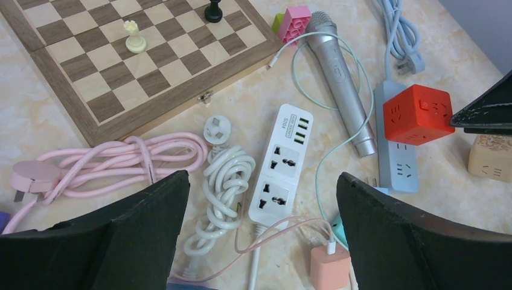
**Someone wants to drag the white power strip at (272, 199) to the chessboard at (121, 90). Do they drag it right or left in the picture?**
left

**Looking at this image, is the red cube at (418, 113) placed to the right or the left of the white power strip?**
right

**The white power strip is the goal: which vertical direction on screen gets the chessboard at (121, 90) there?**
down

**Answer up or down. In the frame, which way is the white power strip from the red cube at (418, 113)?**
down

